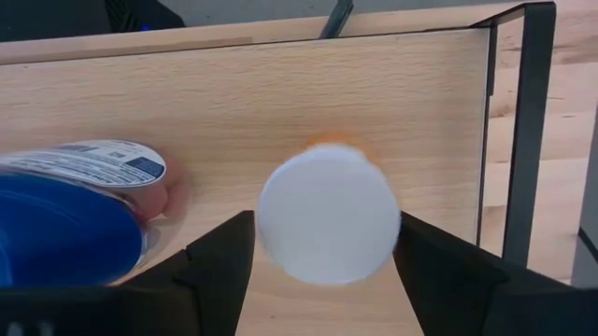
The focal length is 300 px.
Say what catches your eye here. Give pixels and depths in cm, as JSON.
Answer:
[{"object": "orange bottle", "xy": [329, 224], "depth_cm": 8.6}, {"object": "shelf", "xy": [224, 93], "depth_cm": 15.6}]

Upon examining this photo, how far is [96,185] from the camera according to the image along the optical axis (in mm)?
95

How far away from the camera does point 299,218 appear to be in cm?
8.7

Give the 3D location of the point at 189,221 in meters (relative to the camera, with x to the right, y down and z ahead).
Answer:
(-0.061, 0.029, 0.172)

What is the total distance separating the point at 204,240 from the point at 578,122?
38.7 centimetres

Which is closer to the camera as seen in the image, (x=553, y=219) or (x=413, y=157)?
(x=413, y=157)

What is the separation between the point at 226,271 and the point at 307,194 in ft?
0.096

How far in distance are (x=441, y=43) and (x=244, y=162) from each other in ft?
0.385

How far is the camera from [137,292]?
41mm

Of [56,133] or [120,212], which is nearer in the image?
[120,212]

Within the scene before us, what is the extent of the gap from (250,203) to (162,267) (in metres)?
0.105

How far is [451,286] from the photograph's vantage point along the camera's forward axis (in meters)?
0.070

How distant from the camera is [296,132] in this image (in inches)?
6.31

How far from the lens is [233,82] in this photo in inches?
6.08

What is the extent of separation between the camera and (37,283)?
0.077 metres

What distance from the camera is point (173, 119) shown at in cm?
15.9

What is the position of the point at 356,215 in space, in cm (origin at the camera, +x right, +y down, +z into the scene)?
(1.7, 1.2, 8.5)

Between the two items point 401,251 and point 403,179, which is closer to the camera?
point 401,251
